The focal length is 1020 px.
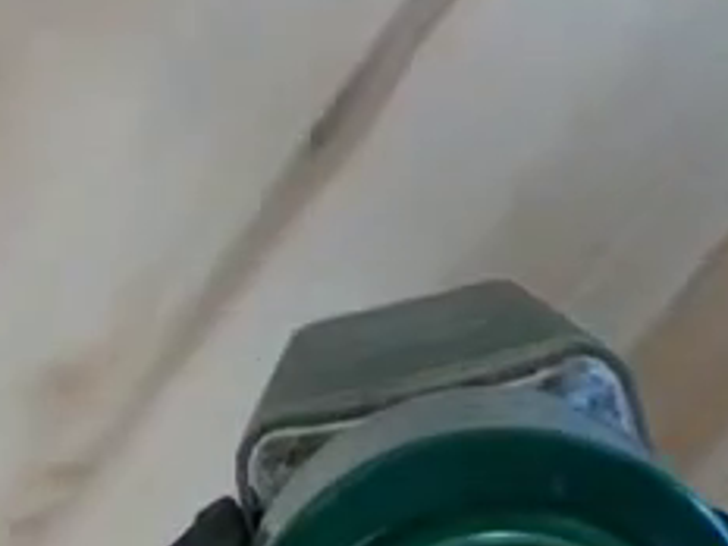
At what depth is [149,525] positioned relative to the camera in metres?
0.257

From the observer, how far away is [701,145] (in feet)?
0.729

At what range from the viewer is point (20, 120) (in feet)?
0.812

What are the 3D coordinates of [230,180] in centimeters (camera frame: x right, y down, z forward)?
(-3.1, -2.1, 24.1)

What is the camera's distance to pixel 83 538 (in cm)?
26.0

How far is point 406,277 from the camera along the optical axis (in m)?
0.236

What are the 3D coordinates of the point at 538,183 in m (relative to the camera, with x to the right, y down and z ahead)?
(0.039, -0.019, 0.229)

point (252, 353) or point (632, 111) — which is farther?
point (252, 353)

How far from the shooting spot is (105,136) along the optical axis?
0.244 m

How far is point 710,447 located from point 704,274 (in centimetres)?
4.0

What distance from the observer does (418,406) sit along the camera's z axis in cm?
8.7

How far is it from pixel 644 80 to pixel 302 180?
0.257 feet

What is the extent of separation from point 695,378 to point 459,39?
3.63 inches

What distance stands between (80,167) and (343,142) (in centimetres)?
6.4

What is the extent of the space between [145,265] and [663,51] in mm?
127

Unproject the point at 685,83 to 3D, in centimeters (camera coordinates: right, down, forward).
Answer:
(6.9, -4.0, 22.1)

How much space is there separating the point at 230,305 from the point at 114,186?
0.039 metres

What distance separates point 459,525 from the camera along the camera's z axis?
76 mm

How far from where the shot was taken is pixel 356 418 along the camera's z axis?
0.313 ft
